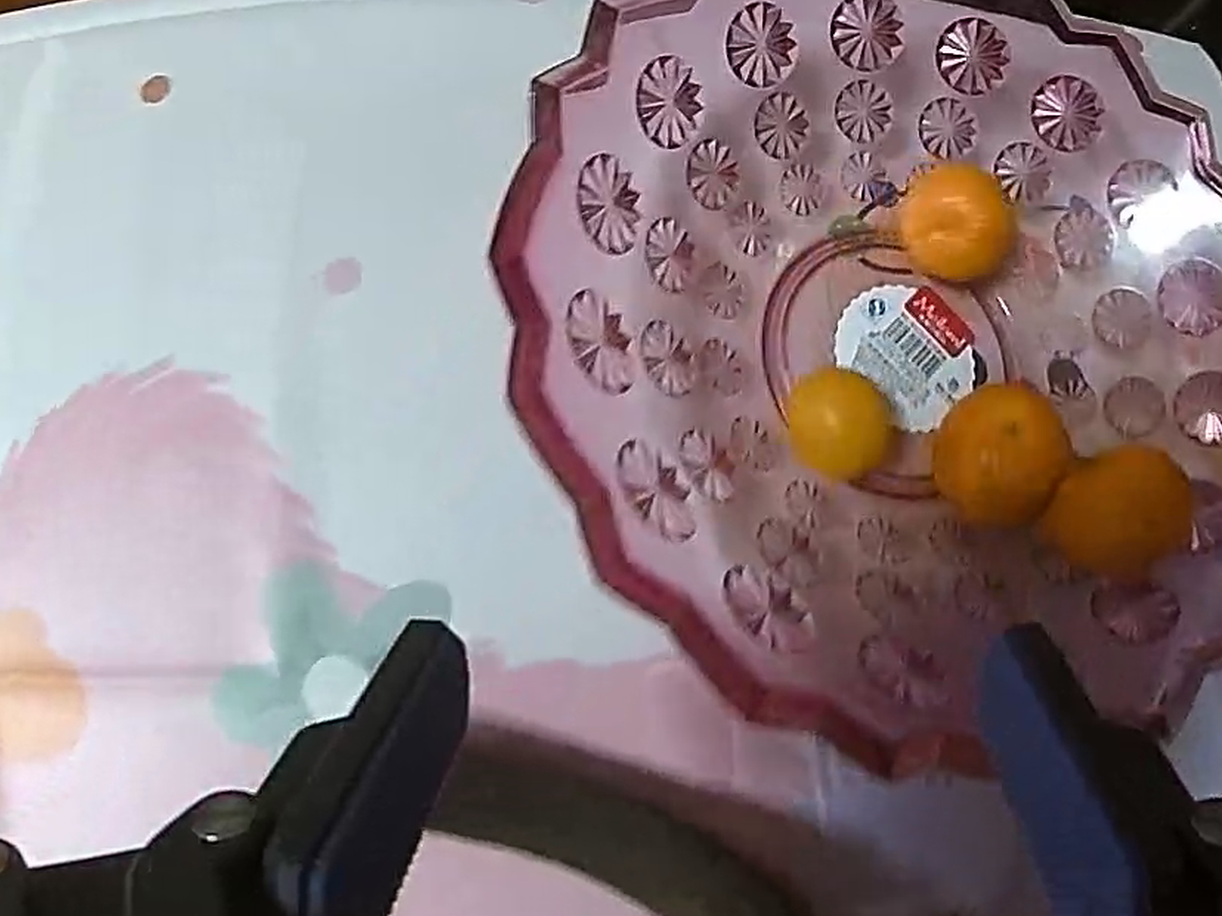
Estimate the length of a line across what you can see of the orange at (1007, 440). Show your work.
Actual size ≈ 4.7 cm
Edge pixels: (961, 517), (1037, 392)
Size in the image = √((1037 - 961)² + (517 - 392)²) = 146 px
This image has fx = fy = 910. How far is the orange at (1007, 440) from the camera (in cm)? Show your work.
Depth = focal length × actual size / size in the image = 910 × 4.7 / 146 = 29.3 cm
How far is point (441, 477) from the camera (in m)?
0.268
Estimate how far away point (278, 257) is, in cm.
27.4
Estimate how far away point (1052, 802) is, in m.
0.092
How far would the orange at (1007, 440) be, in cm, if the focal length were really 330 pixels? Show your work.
Depth = focal length × actual size / size in the image = 330 × 4.7 / 146 = 10.6 cm
